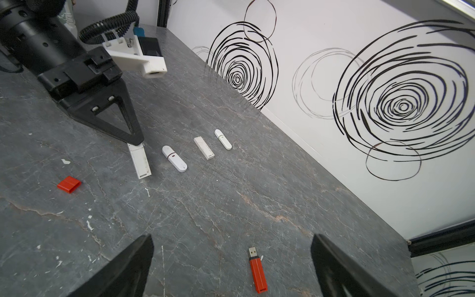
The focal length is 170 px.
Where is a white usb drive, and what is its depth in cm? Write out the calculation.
Position in the image: (218, 133)
Endpoints: (215, 130), (230, 149)
Apparent size = sqrt((230 - 215)^2 + (149 - 130)^2) = 24 px
Real size ≈ 5.9 cm
Depth = focal length * real size / apparent size = 170 * 5.9 / 24 = 41.8 cm
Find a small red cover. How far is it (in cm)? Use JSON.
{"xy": [70, 184], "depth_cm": 21.5}
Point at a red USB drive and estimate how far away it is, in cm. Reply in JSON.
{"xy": [254, 260], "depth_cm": 25.3}
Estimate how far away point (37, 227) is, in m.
0.183
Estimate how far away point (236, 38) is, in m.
0.615
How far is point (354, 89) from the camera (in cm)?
48.0
